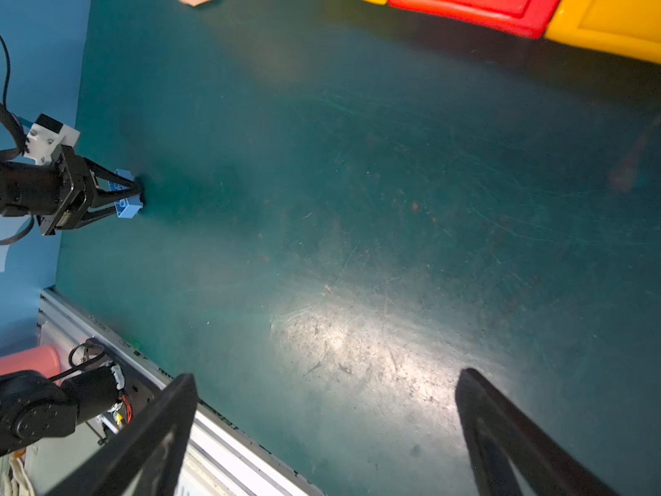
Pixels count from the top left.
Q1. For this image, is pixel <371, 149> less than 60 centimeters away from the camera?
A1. Yes

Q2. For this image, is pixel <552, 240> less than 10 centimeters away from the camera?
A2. No

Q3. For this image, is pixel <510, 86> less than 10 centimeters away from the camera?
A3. No

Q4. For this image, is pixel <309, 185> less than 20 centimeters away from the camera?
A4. No

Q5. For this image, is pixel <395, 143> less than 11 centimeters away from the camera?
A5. No

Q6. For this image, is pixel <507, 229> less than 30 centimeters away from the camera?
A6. Yes

